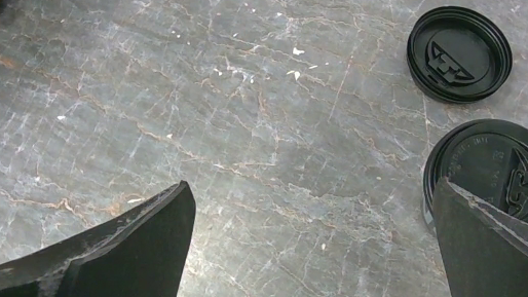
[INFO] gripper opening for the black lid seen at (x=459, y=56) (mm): 93
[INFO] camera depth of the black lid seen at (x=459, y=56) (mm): 401
